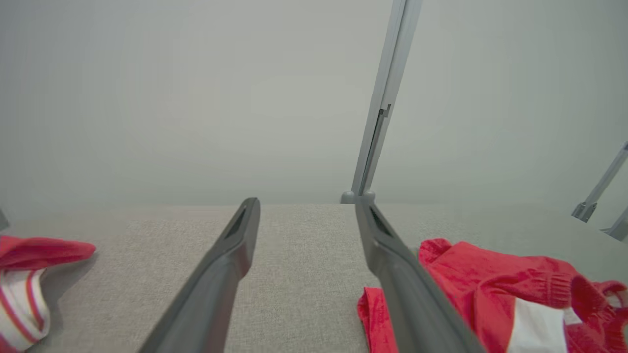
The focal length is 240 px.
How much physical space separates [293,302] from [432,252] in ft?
0.616

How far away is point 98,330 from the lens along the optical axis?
0.619ft

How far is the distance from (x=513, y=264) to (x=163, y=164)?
690mm

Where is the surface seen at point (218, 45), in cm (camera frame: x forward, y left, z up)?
(49.1, 19.8, 29.8)

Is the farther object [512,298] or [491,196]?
[491,196]

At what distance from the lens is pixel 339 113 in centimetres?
61.3

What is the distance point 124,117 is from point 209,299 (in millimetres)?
630

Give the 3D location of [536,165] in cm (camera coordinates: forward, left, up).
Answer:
(82.5, -79.3, 8.4)

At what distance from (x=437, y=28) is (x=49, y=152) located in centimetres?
95.1

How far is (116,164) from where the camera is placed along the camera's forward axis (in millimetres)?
563

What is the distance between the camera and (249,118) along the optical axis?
575mm

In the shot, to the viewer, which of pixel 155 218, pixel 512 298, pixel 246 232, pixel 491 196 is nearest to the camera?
pixel 246 232

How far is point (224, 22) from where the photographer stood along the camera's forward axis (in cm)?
47.3

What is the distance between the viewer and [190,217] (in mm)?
344

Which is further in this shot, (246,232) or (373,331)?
(373,331)

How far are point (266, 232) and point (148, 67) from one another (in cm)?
44.5

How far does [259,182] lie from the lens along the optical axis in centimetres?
66.2

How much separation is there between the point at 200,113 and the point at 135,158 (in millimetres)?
196

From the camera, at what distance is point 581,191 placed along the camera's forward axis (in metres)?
0.943

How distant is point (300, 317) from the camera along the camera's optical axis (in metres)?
0.220

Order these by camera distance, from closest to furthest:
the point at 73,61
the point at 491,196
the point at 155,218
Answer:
the point at 155,218, the point at 73,61, the point at 491,196

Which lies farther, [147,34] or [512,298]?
[147,34]

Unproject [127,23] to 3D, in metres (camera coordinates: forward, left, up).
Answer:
(0.440, 0.359, 0.320)
